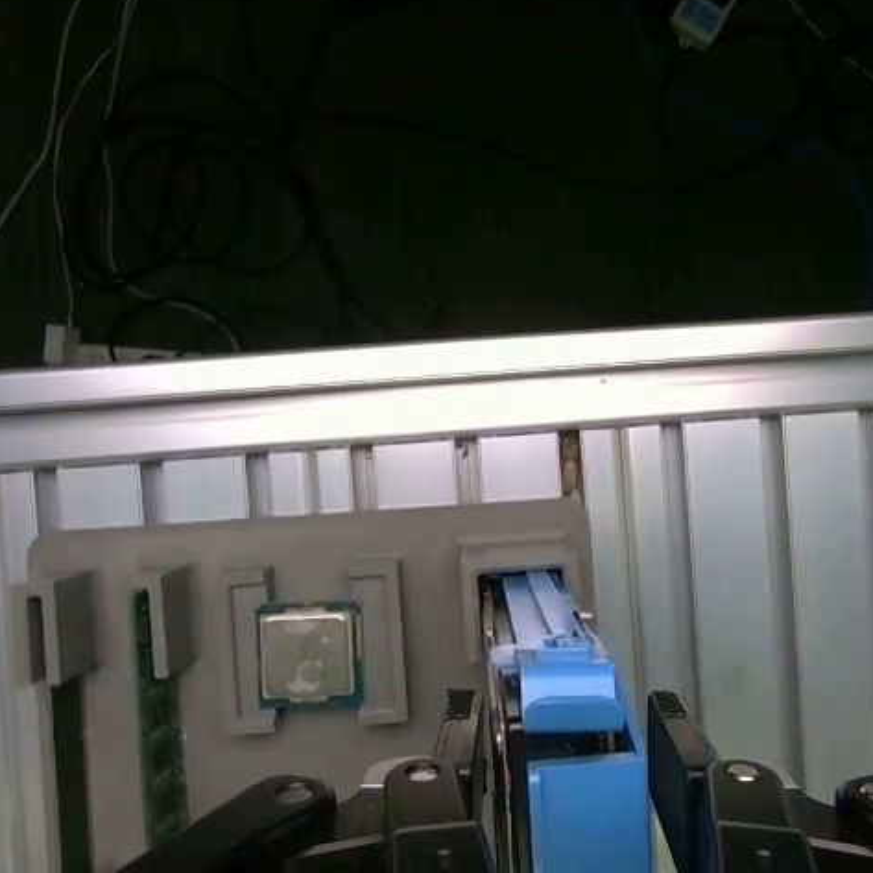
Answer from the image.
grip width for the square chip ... 34 millimeters
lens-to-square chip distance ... 256 millimeters
